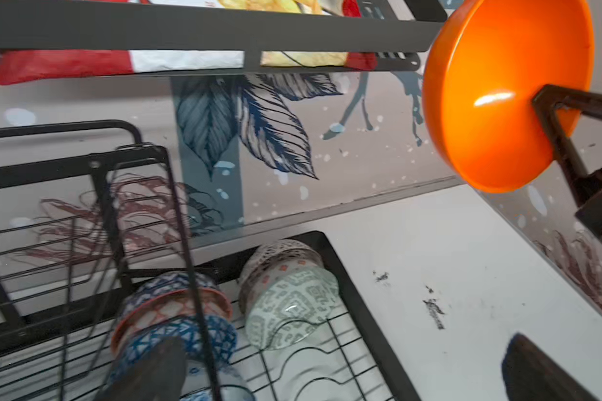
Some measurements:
Move the jaws to point at the orange bowl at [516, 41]: how far each way? [centimeters]

right by 11.4 cm, up by 5.9 cm

How far does the hand need to go straight ahead to be even with the orange bowl? [centimeters]

15.6 cm

